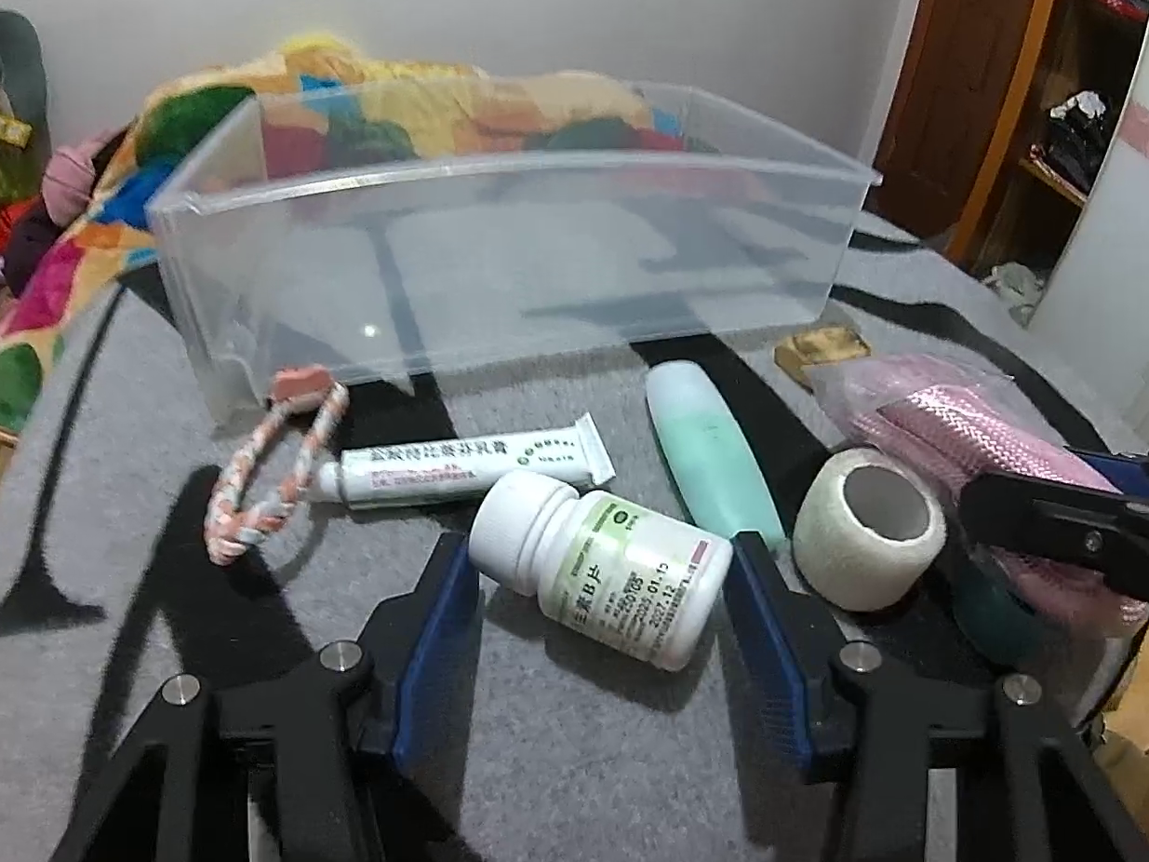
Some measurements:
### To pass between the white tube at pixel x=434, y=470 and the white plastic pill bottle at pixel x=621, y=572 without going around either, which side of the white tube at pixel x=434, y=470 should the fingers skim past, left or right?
Right

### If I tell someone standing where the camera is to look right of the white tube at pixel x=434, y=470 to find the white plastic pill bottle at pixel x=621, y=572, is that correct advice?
Yes

